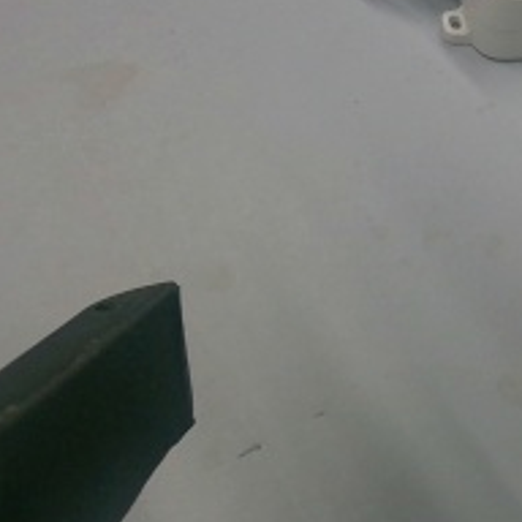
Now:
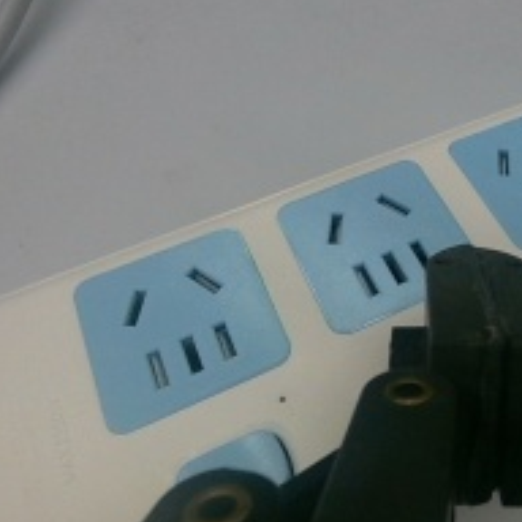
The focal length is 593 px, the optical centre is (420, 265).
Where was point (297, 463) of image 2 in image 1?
out of view
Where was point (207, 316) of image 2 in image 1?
out of view
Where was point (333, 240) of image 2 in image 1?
out of view
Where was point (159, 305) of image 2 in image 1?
out of view
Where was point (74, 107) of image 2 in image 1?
out of view
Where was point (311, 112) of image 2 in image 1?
out of view
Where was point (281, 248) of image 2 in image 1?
out of view
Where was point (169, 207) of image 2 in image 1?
out of view
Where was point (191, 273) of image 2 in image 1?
out of view
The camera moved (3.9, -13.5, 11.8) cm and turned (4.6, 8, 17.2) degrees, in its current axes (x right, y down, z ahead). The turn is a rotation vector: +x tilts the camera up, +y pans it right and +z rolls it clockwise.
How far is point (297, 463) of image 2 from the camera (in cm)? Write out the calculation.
Match in image 1: out of view, so can't triangulate
Depth ≈ 10.0 cm
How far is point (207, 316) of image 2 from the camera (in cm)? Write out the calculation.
Match in image 1: out of view, so can't triangulate
Depth ≈ 11.4 cm
